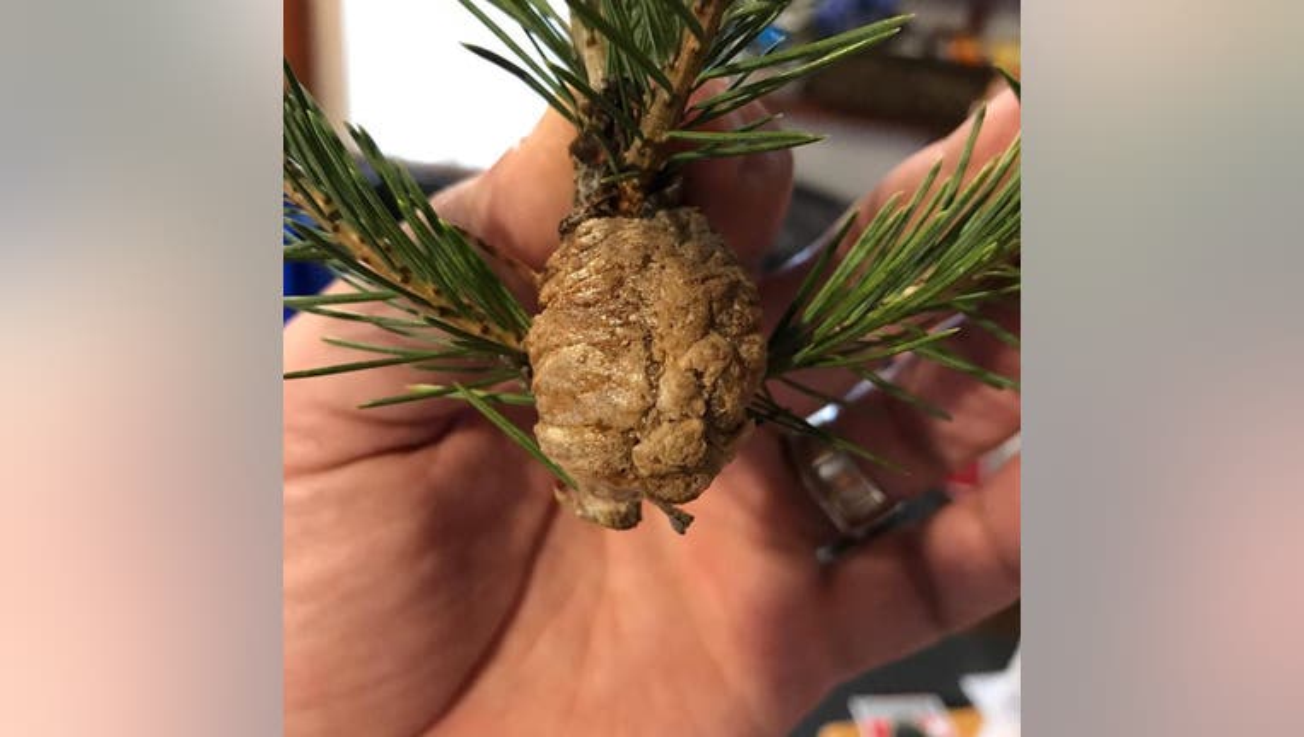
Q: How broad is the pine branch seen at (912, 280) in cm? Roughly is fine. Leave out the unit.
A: 3
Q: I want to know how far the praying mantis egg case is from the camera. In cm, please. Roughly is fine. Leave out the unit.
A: 9
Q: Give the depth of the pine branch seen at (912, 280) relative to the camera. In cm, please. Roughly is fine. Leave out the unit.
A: 11
